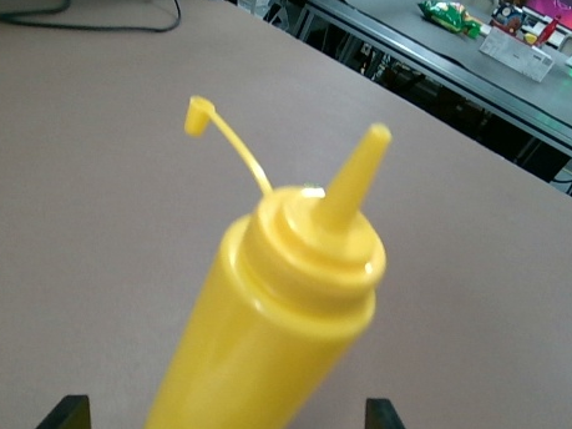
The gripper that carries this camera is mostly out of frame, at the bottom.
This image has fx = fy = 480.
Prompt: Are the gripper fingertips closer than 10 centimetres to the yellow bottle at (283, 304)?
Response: Yes.

